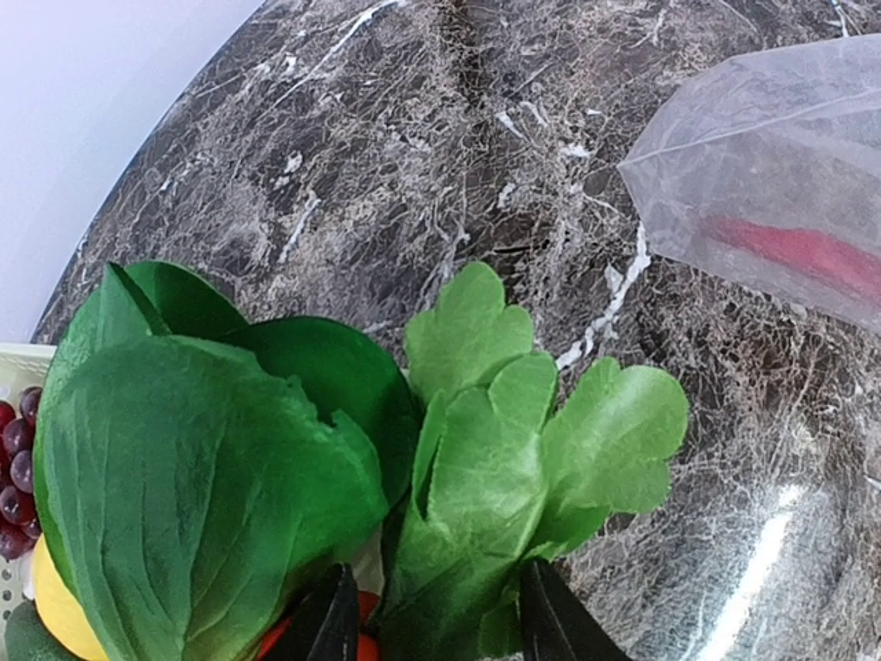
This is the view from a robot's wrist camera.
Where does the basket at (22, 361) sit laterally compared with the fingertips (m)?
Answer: Maybe 0.208m left.
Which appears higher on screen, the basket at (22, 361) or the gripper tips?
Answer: The basket at (22, 361) is higher in the photo.
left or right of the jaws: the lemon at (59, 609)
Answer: I'm going with left.
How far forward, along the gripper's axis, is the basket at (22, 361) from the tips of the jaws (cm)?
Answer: Roughly 9.2cm.
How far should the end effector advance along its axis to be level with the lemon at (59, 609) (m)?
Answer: 0.010m along the approach axis.
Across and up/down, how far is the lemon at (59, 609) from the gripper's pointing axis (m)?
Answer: Go 0.159m left and 0.074m down.
